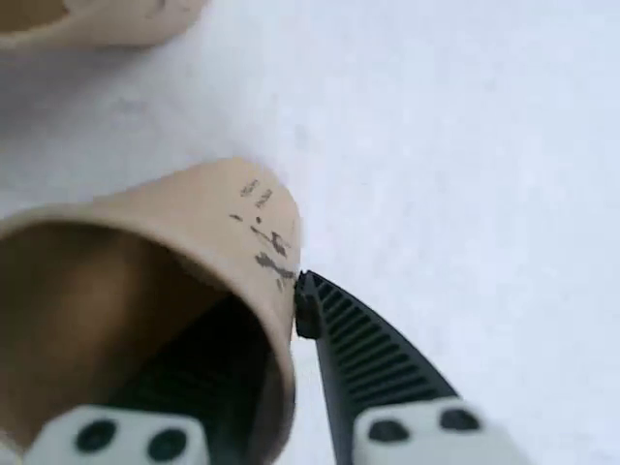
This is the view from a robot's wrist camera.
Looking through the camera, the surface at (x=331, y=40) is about 15.5 centimeters away.
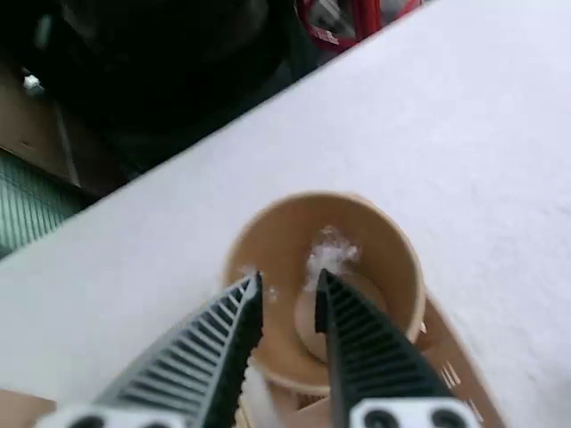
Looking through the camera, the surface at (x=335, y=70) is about 35.7 centimeters away.
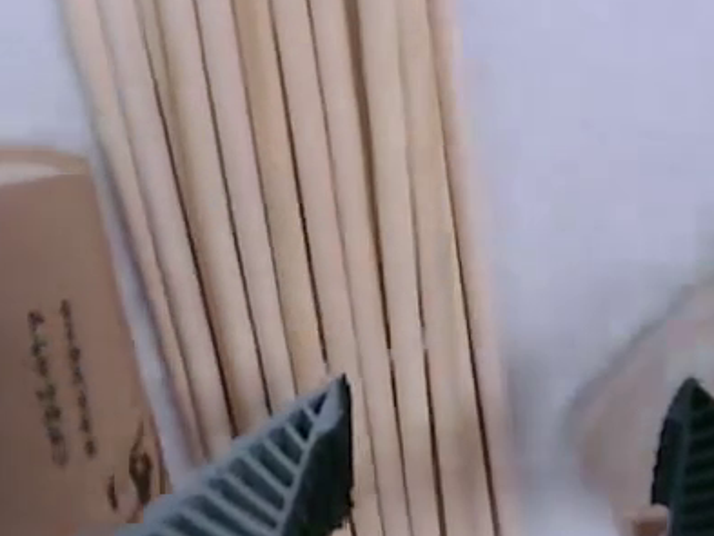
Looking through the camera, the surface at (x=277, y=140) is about 12.7 centimeters away.
